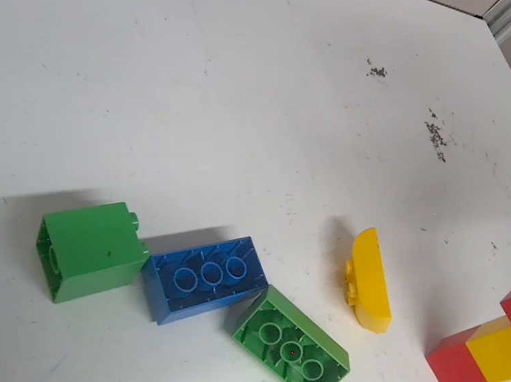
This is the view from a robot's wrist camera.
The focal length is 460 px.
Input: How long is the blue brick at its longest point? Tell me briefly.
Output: 68 mm, roughly.
